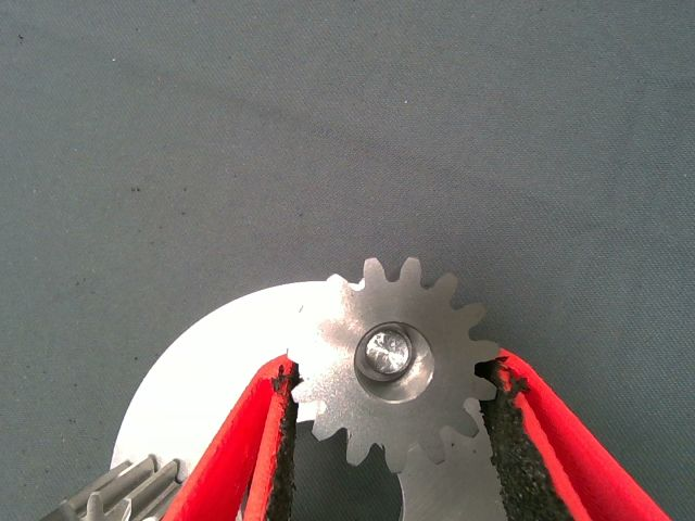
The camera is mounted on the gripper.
depth check: the spot at pixel (x=288, y=103) vs the larger gear seen at (x=391, y=363), which is farther
Answer: The spot at pixel (x=288, y=103) is the more distant one.
The round silver plate seen at (x=217, y=391) or the spot at pixel (x=536, y=405), farther from camera?
Answer: The round silver plate seen at (x=217, y=391), I'd say.
How far is the spot at pixel (x=113, y=389) from me, looking through this camera (centimetres)?
Answer: Roughly 14.4 centimeters from the viewpoint.
Where along the depth axis is the spot at pixel (x=447, y=135), counting from the camera (centimetres)?
Answer: I'd say 14.5 centimeters.
I'd like to know the distance between the larger gear seen at (x=391, y=363) and the spot at pixel (x=86, y=207). In centimetres, please.
Answer: My estimate is 12.9 centimeters.
Depth to the spot at pixel (x=570, y=29), please. In centimetres, please.
Answer: Somewhere near 14.5 centimeters.
Find the depth of the spot at pixel (x=224, y=118). In centimetres, please.
Answer: 14.9 centimeters, roughly.
